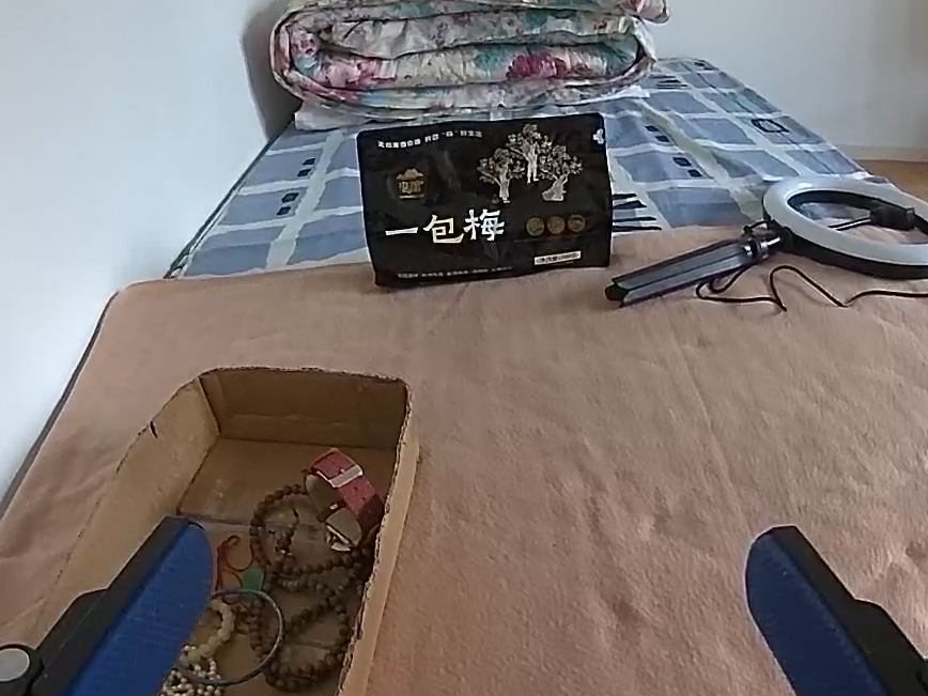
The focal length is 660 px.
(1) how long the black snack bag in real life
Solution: 23.5 cm
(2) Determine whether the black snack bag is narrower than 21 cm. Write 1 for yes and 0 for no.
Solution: 1
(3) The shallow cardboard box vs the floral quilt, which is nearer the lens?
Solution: the shallow cardboard box
